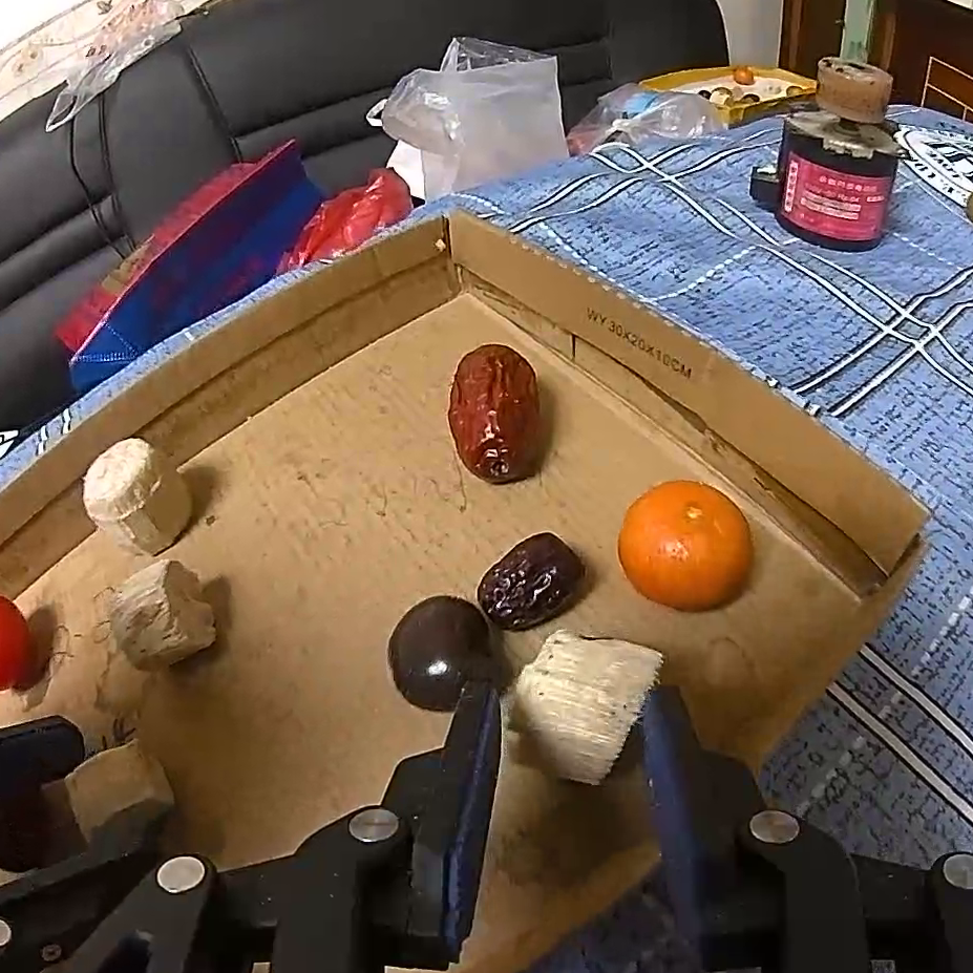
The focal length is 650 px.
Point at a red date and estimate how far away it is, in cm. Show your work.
Pixel: (490, 405)
Edge pixels: (448, 413), (540, 413)
Size in pixels = 540 - 448 = 92 px
Actual size ≈ 2.7 cm
Distance = focal length · actual size / size in pixels = 650 · 2.7 / 92 = 19.1 cm
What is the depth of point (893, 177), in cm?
23.4
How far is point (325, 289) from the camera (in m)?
0.211
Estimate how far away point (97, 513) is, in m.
0.164
